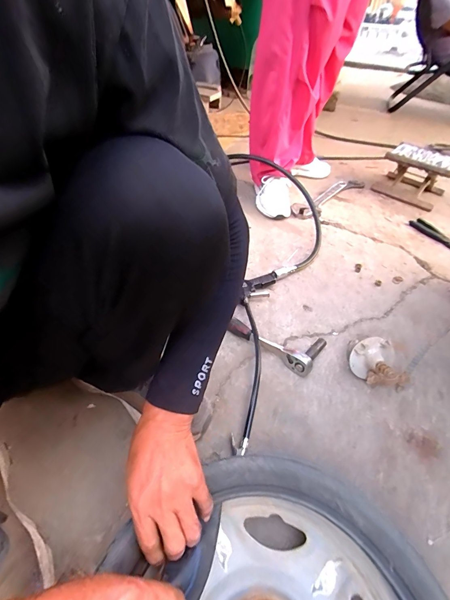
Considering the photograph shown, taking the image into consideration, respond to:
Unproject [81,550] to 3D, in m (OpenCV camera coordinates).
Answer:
(-0.184, 0.321, 0.401)

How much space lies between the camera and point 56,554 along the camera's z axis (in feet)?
1.303

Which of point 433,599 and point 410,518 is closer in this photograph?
point 433,599

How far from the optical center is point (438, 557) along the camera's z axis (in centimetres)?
41.8

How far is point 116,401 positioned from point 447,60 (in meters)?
2.394

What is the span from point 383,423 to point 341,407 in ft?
0.244

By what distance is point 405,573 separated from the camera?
328 mm

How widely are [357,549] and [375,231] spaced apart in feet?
2.939

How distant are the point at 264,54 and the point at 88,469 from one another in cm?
98.0

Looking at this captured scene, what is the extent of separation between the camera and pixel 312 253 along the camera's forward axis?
2.898 feet

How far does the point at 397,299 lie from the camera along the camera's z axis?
0.792m

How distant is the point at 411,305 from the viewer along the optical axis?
780 millimetres

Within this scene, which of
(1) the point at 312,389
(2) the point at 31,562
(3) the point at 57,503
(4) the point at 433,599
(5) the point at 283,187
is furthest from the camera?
(5) the point at 283,187

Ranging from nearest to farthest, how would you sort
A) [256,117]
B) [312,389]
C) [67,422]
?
[67,422] < [312,389] < [256,117]

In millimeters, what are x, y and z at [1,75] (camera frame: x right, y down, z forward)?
(-110, -110, 154)

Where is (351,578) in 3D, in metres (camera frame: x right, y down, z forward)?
(0.149, 0.326, 0.367)

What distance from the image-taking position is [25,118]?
164mm

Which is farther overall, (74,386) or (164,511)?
(74,386)

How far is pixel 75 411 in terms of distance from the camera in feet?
1.757

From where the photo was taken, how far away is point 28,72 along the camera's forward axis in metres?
0.154

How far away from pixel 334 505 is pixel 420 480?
0.214 m

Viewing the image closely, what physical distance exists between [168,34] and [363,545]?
0.504 metres

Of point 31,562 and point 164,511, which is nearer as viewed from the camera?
point 164,511
